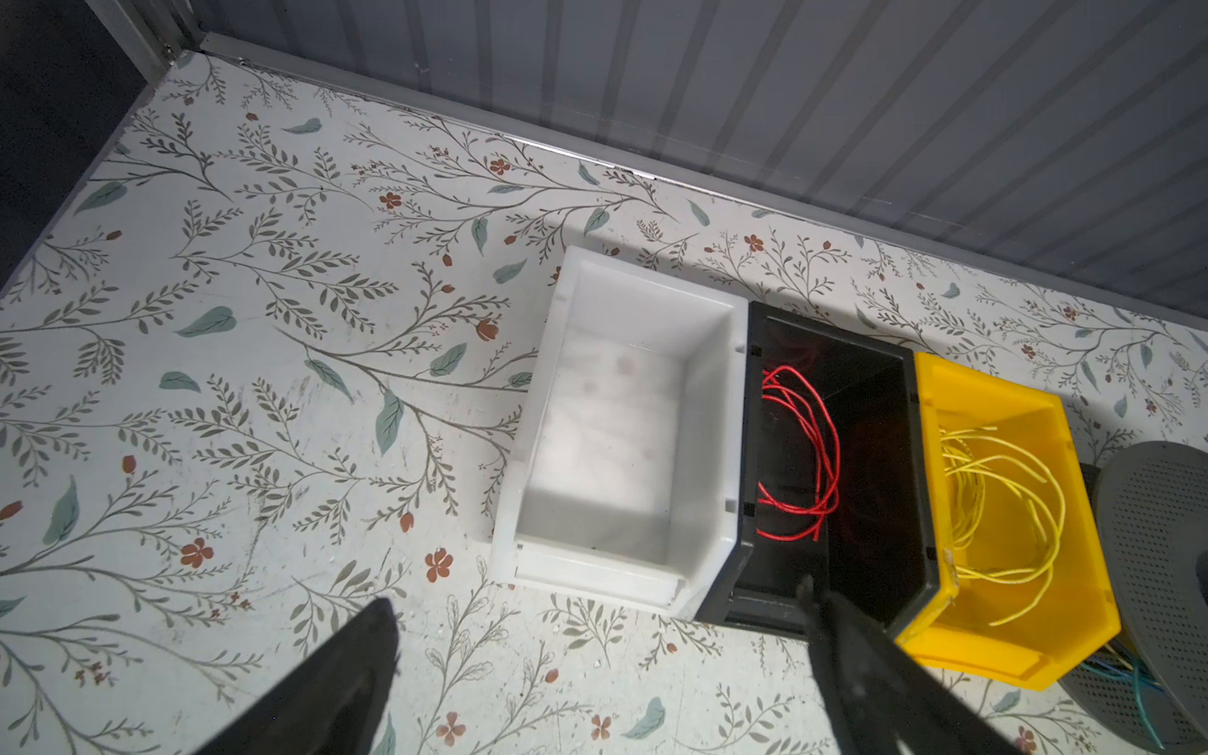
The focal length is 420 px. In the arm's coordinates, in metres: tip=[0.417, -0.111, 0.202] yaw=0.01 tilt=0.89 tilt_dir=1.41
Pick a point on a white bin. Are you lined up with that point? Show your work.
White bin: pixel (709, 392)
Spot straight below the gripper: (538, 592)
Gap right in the image: about 0.099 m
Gap up in the image: about 0.110 m
Image right, in the arm's axes = (cos(yaw), sin(yaw)) = (cos(0.01), sin(0.01)) = (1.000, 0.010)
Image up, in the arm's axes = (-sin(yaw), cos(yaw)) = (-0.010, 1.000)
Move = gap right * image right + gap up * image up = 0.099 * (1.000, 0.010) + 0.110 * (-0.010, 1.000) = (0.098, 0.111) m
Goal = tip + move = (0.417, -0.111) + (0.098, 0.111) = (0.515, 0.000) m
Length of the move = sqrt(0.098^2 + 0.111^2) = 0.148 m
Lined up (within 0.02 m)? 0.148 >= 0.02, so no
